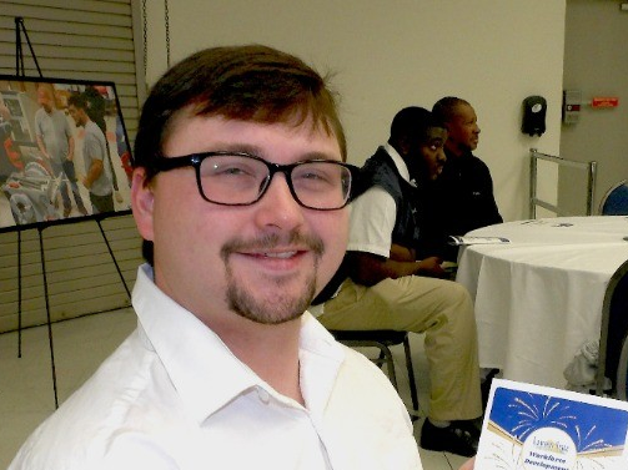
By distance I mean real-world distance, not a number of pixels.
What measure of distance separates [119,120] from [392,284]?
1767 mm

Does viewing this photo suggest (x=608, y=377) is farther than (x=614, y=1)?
No

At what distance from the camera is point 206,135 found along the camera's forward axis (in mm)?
746

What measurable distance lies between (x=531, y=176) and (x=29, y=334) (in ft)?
12.8

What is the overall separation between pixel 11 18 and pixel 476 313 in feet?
10.6

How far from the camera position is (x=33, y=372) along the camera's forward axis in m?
3.26

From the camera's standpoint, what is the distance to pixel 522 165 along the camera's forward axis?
5183 mm

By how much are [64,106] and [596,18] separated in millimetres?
4338

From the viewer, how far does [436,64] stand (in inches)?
194

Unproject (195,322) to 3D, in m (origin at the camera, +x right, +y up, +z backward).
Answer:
(-0.14, -0.10, -0.76)

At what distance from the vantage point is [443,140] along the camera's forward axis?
2.62 metres

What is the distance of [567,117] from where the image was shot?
5359mm

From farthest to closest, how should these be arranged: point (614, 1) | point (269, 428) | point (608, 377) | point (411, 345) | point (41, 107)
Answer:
point (614, 1) > point (411, 345) > point (41, 107) > point (608, 377) > point (269, 428)

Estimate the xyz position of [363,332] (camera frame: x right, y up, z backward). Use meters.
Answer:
(0.19, -0.36, -2.36)

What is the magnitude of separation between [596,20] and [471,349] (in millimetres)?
4030

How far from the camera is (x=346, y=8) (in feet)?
15.5

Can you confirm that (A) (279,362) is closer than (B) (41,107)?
Yes

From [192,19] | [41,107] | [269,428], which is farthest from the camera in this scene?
[192,19]

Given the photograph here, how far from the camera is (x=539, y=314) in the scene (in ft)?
7.19

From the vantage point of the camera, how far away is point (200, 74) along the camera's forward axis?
0.77 metres

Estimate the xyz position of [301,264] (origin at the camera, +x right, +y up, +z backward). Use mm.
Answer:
(-15, -36, -757)

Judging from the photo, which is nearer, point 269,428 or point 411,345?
point 269,428

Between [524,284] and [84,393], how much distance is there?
1821 mm
